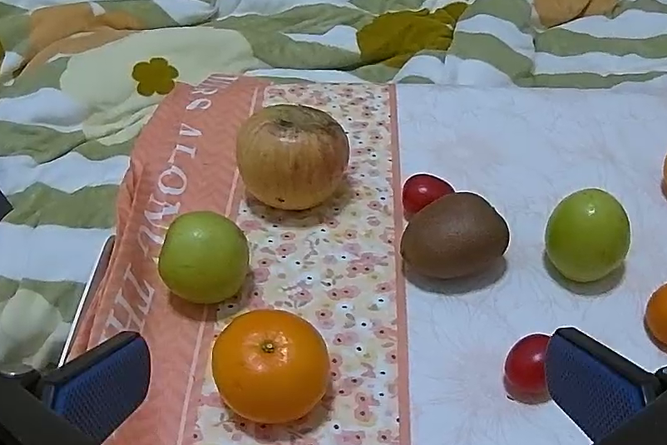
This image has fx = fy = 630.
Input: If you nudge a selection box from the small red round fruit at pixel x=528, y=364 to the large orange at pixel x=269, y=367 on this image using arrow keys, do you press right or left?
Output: left
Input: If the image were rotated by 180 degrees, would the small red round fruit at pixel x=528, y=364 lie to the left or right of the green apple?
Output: left
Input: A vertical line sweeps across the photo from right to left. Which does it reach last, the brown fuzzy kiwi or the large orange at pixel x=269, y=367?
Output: the large orange
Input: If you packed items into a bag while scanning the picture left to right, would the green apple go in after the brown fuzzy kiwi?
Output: no
